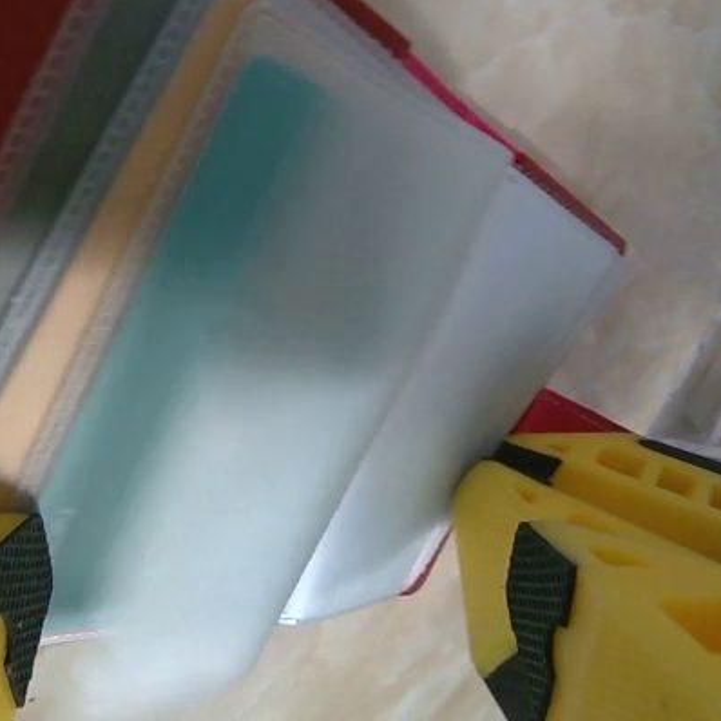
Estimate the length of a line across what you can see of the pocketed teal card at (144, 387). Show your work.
Actual size ≈ 7.6 cm
Endpoints: (54, 584), (291, 69)
Size in the image = √((291 - 54)² + (584 - 69)²) = 567 px
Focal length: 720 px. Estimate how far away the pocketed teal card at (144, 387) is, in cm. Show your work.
Depth = focal length · actual size / size in the image = 720 · 7.6 / 567 = 9.7 cm
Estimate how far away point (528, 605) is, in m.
0.089
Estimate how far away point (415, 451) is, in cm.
14.5
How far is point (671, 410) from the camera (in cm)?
26.1
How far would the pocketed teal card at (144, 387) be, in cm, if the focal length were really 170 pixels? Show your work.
Depth = focal length · actual size / size in the image = 170 · 7.6 / 567 = 2.3 cm
